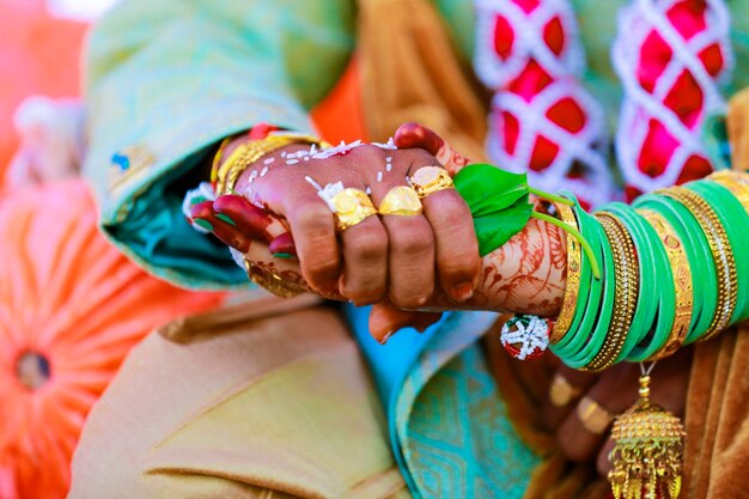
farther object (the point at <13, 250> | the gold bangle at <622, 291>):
point at <13, 250>
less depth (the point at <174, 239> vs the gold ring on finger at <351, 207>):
gold ring on finger at <351, 207>
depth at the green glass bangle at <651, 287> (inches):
23.0
